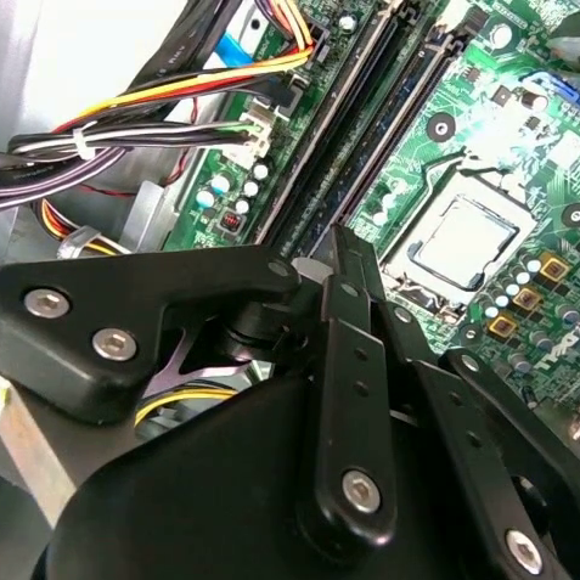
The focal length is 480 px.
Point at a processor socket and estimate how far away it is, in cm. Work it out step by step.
Location: (457, 240)
Edges: (421, 286), (499, 191)
Size in the image = sqrt((499 - 421)**2 + (286 - 191)**2) = 123 px
True size ~ 5.4 cm
Depth = focal length * true size / size in the image = 480 * 5.4 / 123 = 21.1 cm
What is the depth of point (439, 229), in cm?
21.6
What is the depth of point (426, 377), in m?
0.099
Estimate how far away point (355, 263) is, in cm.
14.8
